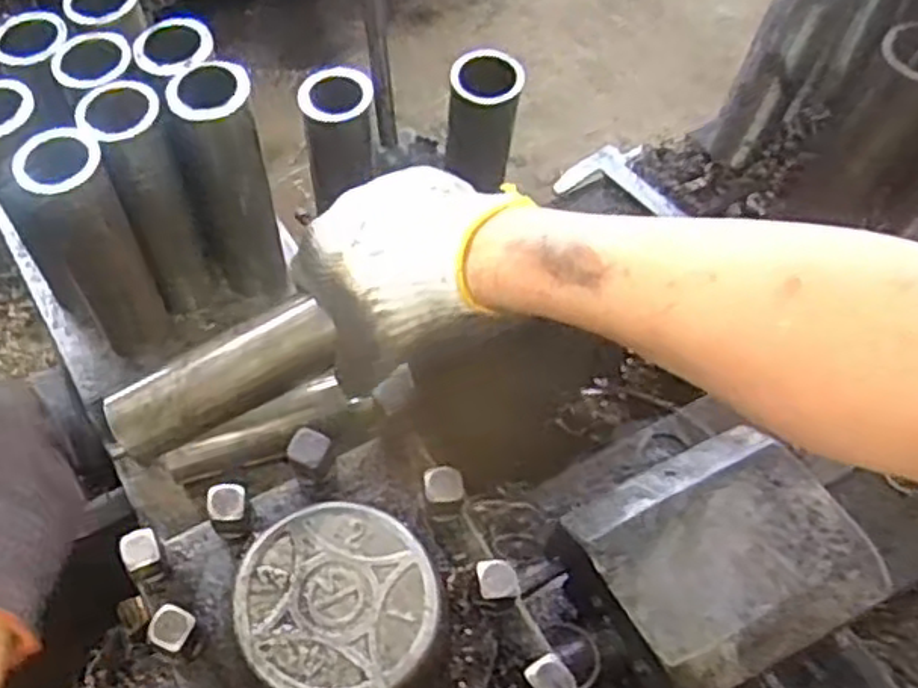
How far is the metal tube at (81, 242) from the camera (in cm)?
54.1
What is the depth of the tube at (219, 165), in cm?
56.0
